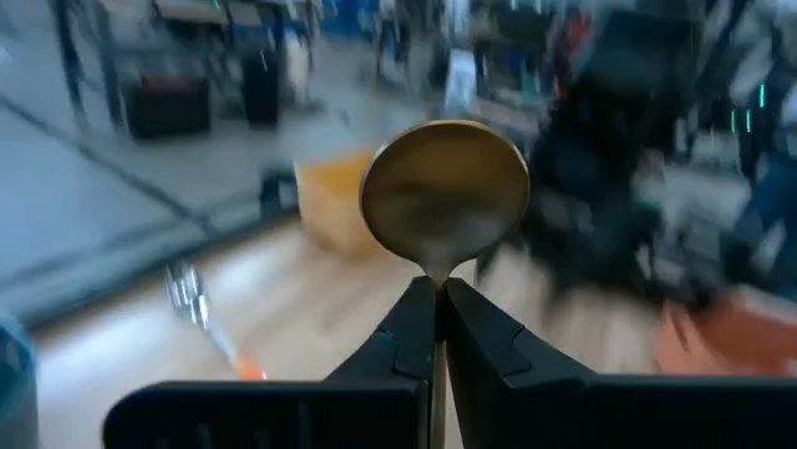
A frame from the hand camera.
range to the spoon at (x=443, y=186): 4.3 inches
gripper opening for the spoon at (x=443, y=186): 1.6 inches
